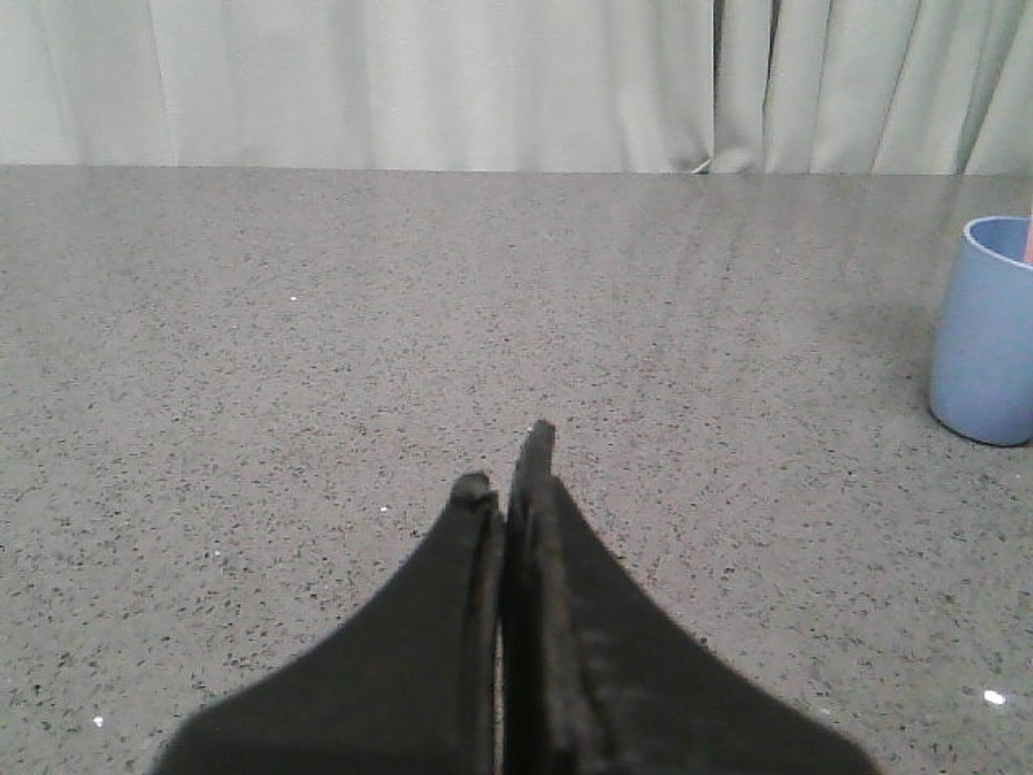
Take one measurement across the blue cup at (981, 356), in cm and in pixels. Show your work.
Real size ≈ 11.7 cm
Edges: (981, 218), (981, 441)
Size in pixels = 441 - 218 = 223 px
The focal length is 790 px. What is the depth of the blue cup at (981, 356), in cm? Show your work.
Depth = focal length * real size / size in pixels = 790 * 11.7 / 223 = 41.4 cm
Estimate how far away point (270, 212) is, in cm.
67.1
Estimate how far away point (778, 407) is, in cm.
44.9
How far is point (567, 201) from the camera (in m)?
0.732
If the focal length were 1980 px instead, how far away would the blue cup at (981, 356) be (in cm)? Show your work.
Depth = focal length * real size / size in pixels = 1980 * 11.7 / 223 = 103.9 cm
